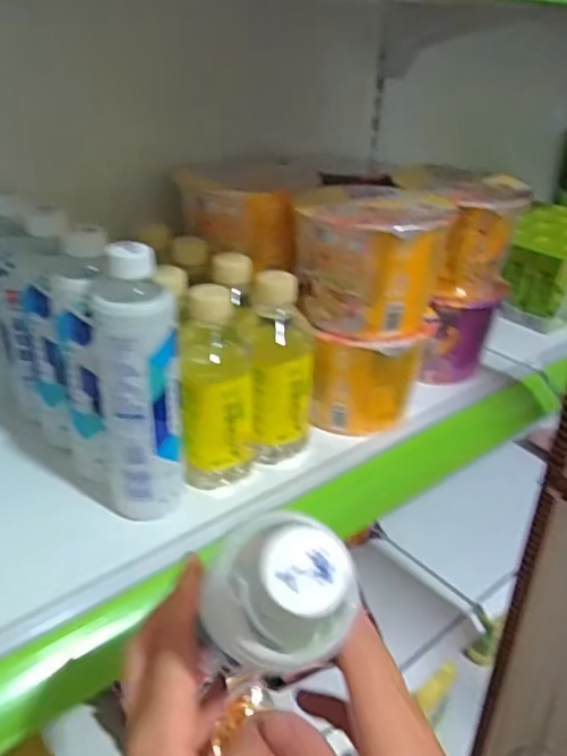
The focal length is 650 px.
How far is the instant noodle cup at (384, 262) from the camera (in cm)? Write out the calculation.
Endpoints: (294, 215), (454, 215)
Real size ≈ 15.0 cm
Size in the image = 454 − 294 = 160 px
Depth = focal length × real size ÷ size in the image = 650 × 15.0 ÷ 160 = 60.9 cm
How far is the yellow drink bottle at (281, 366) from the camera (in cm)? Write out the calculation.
Endpoints: (273, 269), (286, 461)
Real size ≈ 16.8 cm
Size in the image = √((286 − 273)² + (461 − 269)²) = 192 px
Depth = focal length × real size ÷ size in the image = 650 × 16.8 ÷ 192 = 56.9 cm
